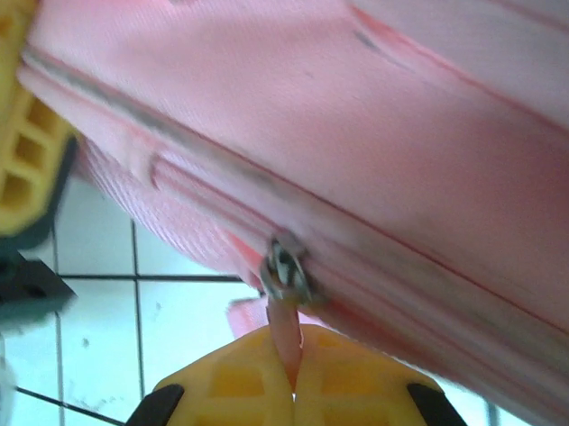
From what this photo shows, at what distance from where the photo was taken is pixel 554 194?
3.23 inches

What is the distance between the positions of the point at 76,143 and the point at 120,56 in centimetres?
4.2

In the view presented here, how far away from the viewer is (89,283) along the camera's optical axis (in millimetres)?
260

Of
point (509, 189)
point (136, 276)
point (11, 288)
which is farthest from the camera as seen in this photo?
point (136, 276)

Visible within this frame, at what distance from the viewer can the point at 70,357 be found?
0.892ft

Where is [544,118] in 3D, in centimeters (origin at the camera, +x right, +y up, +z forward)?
(6.1, 2.2, 8.3)

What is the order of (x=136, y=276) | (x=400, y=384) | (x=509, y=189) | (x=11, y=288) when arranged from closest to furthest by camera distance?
(x=400, y=384) < (x=509, y=189) < (x=11, y=288) < (x=136, y=276)

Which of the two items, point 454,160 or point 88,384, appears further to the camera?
point 88,384

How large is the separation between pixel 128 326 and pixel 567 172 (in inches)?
9.64

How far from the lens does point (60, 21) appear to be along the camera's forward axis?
8.5 cm

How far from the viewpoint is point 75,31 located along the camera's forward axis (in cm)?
8.4

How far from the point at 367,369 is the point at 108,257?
0.744 ft

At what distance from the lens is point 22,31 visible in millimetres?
85

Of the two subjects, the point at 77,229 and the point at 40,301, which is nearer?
the point at 40,301

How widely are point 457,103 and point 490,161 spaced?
16 millimetres

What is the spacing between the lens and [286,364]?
0.231ft

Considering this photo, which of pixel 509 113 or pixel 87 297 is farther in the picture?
pixel 87 297

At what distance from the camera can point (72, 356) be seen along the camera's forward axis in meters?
0.270

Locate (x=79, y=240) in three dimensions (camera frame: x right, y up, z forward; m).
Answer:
(-0.154, -0.020, 0.267)

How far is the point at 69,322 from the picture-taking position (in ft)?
0.896

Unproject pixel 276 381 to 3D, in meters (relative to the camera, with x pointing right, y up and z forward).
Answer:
(-0.001, -0.031, 0.065)

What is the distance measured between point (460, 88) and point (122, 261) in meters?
0.226
